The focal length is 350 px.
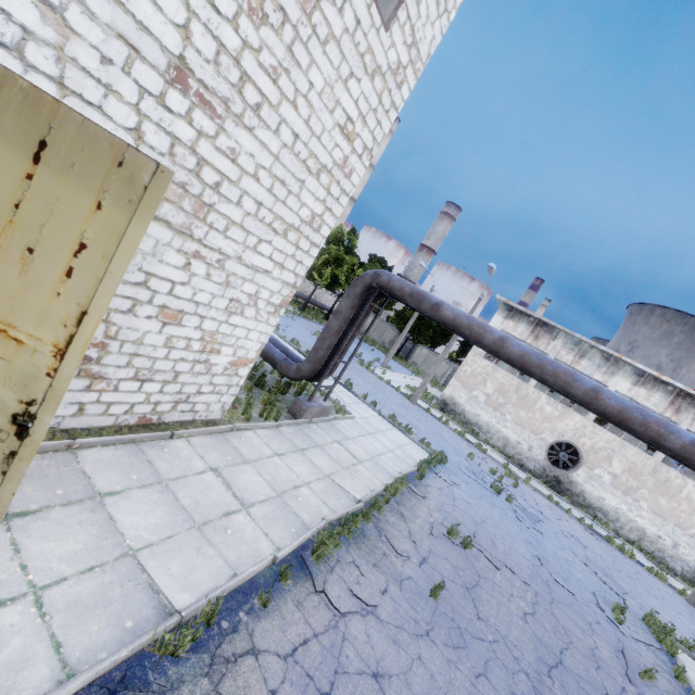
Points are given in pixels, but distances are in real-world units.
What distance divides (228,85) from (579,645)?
1316cm

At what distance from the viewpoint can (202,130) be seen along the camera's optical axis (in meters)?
4.76

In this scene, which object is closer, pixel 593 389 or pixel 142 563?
pixel 142 563

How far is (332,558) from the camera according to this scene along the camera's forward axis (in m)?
6.16

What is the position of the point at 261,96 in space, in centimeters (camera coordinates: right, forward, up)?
(-127, 510, 369)

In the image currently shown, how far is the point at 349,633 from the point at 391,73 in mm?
9649

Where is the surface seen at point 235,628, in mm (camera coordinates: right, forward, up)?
(-1373, 4246, -3430)

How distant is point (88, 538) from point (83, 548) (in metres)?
0.16

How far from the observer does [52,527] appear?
13.6 feet

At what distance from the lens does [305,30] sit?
5.09 metres

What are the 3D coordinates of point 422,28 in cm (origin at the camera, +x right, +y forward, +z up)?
(146, 673, 617)

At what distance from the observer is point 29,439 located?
10.2ft

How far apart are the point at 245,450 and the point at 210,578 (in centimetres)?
340

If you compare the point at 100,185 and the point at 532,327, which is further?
the point at 532,327

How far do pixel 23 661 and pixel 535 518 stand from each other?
17042mm

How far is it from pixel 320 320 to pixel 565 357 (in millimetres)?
21545

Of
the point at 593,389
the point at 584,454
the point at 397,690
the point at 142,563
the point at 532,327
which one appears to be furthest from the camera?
the point at 532,327

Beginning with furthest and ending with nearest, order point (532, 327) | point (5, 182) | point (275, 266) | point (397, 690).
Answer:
1. point (532, 327)
2. point (275, 266)
3. point (397, 690)
4. point (5, 182)

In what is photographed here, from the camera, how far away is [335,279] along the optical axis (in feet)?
116

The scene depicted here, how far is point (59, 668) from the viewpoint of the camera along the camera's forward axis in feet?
10.2

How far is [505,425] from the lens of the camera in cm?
2572

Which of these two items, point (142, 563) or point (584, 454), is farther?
point (584, 454)

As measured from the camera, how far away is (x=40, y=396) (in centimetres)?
303
